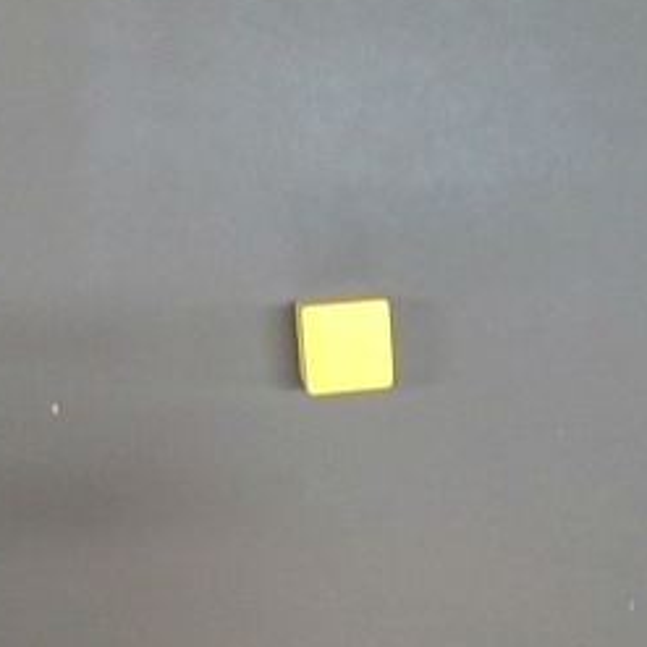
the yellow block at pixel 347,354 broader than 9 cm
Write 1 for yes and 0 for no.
0
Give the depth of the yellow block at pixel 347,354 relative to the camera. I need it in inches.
22.5 in
